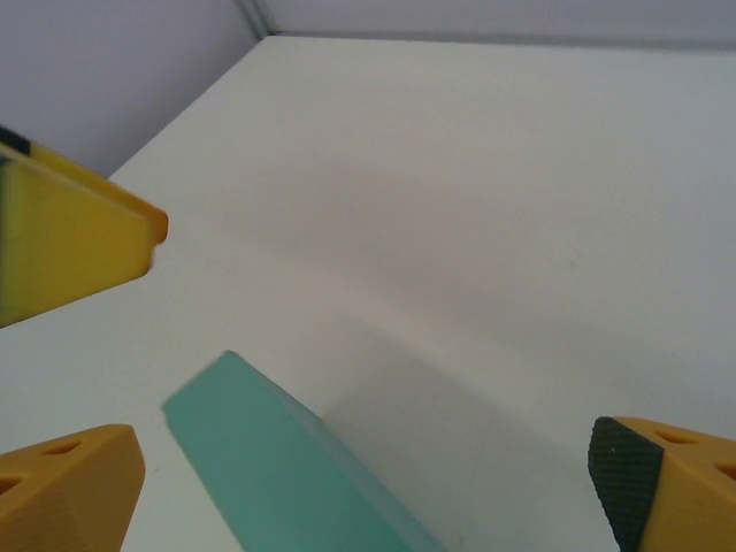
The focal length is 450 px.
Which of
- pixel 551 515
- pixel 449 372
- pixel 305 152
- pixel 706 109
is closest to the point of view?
pixel 551 515

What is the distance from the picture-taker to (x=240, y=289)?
38.1 centimetres

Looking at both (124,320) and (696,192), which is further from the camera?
(124,320)

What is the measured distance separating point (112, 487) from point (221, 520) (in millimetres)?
216

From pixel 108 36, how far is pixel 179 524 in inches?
22.48

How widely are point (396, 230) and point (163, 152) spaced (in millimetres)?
385

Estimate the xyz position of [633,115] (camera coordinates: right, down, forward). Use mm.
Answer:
(212, -129, 360)

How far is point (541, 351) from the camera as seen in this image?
26.8 cm

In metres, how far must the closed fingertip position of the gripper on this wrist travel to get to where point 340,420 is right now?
0.197

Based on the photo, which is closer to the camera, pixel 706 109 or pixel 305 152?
pixel 706 109

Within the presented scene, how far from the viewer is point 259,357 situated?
1.088 feet

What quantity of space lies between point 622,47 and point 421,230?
27.3cm

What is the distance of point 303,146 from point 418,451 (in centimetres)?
34.8

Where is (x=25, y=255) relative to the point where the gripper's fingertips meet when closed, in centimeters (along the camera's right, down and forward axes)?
(-7.0, -4.0, -0.5)

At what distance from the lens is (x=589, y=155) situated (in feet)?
1.144

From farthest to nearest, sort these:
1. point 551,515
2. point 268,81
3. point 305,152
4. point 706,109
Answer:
point 268,81, point 305,152, point 706,109, point 551,515

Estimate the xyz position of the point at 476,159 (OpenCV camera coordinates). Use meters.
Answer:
(0.092, -0.100, 0.387)

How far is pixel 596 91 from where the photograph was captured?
39.2cm

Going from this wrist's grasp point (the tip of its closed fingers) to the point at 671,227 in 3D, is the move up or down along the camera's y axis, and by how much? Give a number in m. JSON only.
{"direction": "up", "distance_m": 0.067}

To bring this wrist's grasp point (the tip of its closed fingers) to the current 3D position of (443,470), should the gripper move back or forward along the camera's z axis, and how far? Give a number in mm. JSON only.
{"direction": "forward", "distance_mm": 151}

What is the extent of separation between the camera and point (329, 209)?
1.341 ft

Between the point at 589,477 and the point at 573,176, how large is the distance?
21.8 centimetres

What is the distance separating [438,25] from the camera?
51.9cm

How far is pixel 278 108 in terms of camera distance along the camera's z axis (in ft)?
1.829

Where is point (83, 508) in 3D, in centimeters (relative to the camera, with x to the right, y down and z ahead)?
(-4.8, 3.9, 7.5)

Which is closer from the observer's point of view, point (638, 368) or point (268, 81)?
point (638, 368)

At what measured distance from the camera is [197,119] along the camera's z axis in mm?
614
